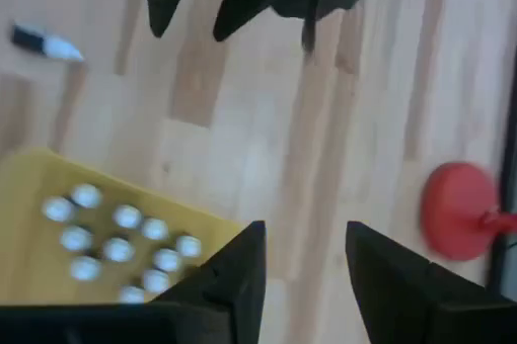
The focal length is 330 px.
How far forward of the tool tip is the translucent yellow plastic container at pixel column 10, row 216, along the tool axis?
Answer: Roughly 5.6 in.
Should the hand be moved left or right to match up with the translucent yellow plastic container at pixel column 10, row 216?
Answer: Pretty sure it's left.
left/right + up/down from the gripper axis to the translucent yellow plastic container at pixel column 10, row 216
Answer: Move the gripper 8.9 in left and 2.7 in down.
